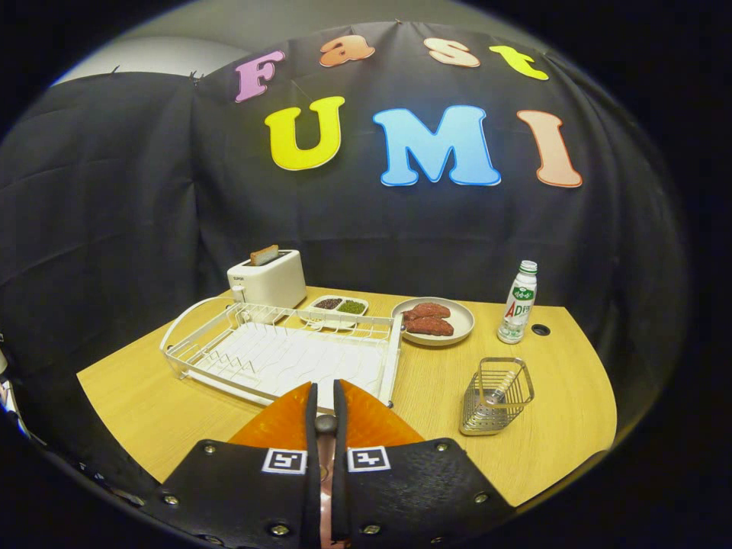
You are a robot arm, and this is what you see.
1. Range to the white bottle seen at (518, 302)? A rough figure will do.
18 inches.
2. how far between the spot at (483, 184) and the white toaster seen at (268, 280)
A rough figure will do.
26 inches.
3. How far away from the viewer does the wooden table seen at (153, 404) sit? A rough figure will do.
10 inches.
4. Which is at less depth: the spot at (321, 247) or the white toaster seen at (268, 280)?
The white toaster seen at (268, 280).
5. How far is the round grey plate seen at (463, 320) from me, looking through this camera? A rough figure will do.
23 inches.
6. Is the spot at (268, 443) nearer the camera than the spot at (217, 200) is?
Yes.
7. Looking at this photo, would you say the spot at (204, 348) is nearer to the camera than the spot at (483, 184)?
Yes.
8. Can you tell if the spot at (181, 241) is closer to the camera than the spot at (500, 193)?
No.
